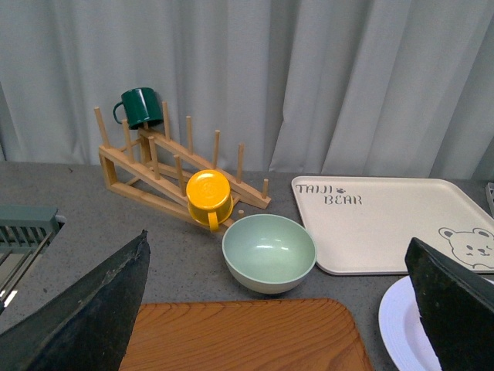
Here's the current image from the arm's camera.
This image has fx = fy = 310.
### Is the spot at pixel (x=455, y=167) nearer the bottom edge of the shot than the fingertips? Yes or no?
no

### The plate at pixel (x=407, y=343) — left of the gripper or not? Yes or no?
no

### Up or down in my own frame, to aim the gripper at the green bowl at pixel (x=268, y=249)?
down

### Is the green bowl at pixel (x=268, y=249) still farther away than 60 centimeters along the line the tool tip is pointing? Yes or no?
no

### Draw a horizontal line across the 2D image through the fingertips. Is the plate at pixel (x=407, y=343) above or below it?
below

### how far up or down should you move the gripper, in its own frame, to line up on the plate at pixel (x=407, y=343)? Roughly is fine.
27 centimeters down

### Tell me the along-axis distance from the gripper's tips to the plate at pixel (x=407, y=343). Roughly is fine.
about 14 centimeters

